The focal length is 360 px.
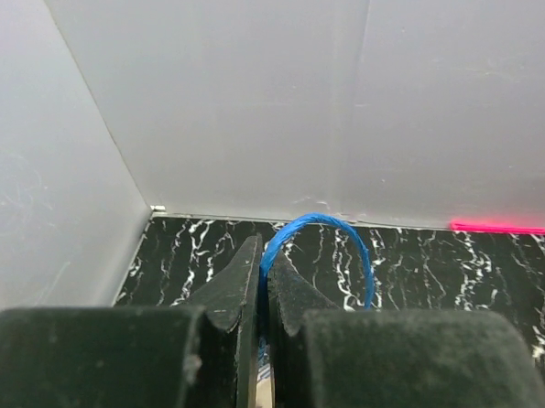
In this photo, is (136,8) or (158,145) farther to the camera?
(158,145)

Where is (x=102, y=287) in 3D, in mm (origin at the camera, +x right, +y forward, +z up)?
(-289, 601, -142)

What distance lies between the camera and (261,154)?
61.3 cm

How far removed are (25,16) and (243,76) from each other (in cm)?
28.0

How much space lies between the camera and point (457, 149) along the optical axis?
0.557 metres

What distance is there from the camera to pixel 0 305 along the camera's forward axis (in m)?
0.418

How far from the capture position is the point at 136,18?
0.475 metres

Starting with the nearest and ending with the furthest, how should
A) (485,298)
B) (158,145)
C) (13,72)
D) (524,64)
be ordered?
(13,72)
(524,64)
(485,298)
(158,145)

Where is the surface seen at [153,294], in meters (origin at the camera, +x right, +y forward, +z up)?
(-0.202, 0.605, -0.153)

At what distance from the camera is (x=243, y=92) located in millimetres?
536

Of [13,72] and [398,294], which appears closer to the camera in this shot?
[13,72]

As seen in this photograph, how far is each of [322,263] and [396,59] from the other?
13.32 inches

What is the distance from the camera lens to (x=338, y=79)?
0.504 metres

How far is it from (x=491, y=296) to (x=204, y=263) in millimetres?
471

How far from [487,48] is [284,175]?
346 millimetres

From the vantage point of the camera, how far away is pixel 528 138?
20.83 inches

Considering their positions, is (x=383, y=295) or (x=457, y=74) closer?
(x=457, y=74)

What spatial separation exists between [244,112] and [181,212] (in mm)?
273

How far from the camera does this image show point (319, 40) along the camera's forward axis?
0.470 metres

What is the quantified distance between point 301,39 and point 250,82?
0.096 metres

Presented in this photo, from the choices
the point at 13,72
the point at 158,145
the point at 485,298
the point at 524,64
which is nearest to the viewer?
the point at 13,72

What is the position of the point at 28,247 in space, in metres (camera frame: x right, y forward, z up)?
(-0.315, 0.455, -0.056)

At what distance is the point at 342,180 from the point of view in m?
0.630
